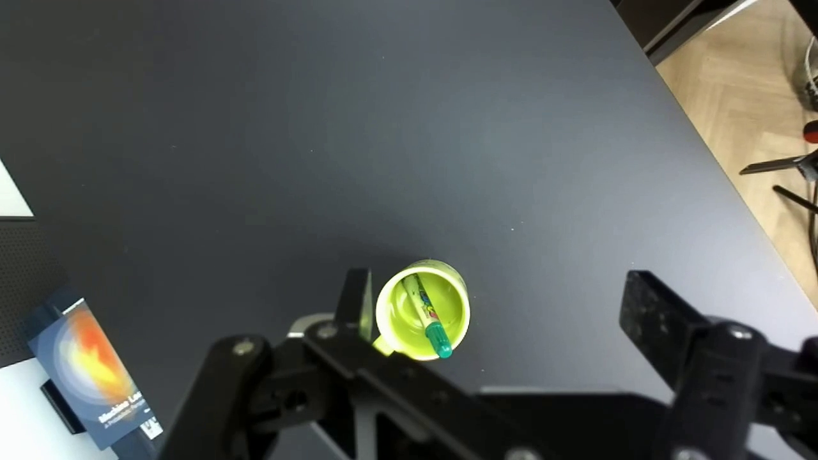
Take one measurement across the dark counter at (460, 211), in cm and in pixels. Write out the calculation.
Physical size ~ 81.9 cm
Endpoints: (34, 211), (748, 211)
Apparent size = 748 - 34 = 714 px
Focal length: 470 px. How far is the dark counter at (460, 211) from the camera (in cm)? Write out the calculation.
Distance = focal length * physical size / apparent size = 470 * 81.9 / 714 = 53.9 cm
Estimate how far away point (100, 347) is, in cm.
82.4
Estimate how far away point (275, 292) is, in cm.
54.5
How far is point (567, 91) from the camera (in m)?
0.502
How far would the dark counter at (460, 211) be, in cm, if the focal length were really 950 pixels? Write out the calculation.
Distance = focal length * physical size / apparent size = 950 * 81.9 / 714 = 109.0 cm
